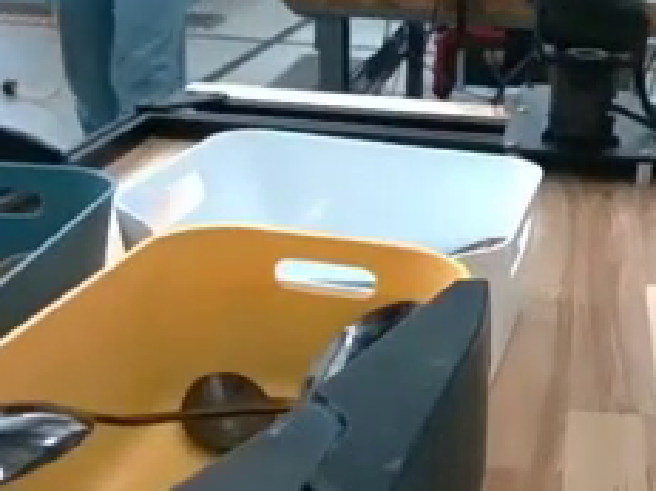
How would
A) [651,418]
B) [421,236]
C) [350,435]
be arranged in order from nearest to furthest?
[350,435], [651,418], [421,236]

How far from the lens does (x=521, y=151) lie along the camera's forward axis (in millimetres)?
738

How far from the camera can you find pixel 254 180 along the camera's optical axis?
1.918 ft

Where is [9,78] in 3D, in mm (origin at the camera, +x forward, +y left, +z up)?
(4164, 1285, 709)

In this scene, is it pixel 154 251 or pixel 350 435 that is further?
pixel 154 251

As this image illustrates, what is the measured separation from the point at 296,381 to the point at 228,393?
0.031m

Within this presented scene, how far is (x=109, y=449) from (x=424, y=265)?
5.77 inches

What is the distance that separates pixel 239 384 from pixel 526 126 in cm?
43.4

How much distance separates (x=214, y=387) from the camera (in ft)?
1.430

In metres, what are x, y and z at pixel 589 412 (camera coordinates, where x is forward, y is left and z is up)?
(0.431, -0.124, -0.081)

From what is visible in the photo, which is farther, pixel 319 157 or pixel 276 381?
pixel 319 157

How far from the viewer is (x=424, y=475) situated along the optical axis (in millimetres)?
70

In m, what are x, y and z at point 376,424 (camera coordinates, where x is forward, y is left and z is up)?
(0.071, -0.004, -0.013)

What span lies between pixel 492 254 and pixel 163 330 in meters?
0.151

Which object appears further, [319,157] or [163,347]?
[319,157]

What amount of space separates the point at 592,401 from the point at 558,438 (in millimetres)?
35

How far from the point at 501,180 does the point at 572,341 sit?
109 mm

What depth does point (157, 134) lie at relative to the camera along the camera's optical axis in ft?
2.715

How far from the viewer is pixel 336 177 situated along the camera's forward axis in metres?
0.579

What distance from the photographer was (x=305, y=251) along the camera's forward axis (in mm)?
432

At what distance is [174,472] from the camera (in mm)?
403

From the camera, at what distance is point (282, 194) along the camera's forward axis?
585 millimetres

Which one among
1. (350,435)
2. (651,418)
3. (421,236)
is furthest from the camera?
(421,236)
